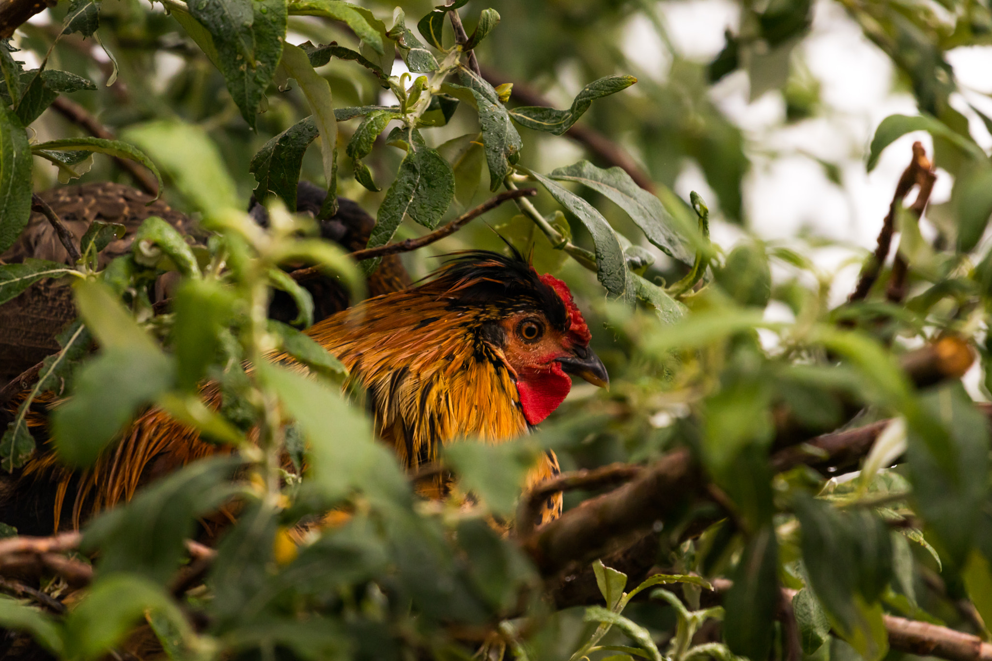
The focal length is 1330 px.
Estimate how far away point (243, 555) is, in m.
0.41
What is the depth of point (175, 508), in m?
0.41
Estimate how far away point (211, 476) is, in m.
0.42
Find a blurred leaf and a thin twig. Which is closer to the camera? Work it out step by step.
Blurred leaf: at (161, 520), depth ≈ 41.0 cm
Thin twig: at (425, 238), depth ≈ 54.1 cm
Depths: 41.0 < 54.1
Closer: blurred leaf
